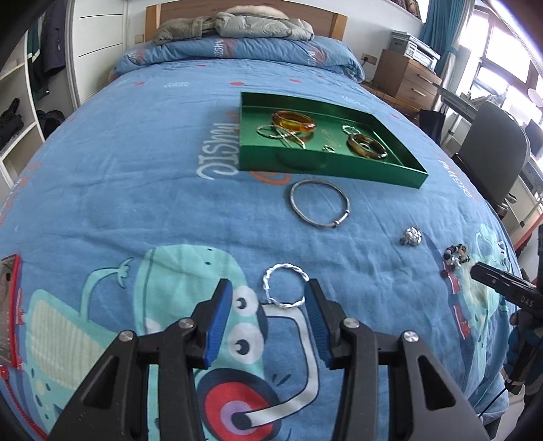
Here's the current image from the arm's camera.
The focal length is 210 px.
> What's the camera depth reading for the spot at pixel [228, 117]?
about 32.1 cm
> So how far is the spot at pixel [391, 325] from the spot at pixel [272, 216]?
about 15.8 cm
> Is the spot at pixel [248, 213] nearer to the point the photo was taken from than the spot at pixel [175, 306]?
no
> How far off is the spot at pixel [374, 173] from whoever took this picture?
about 25.5 cm
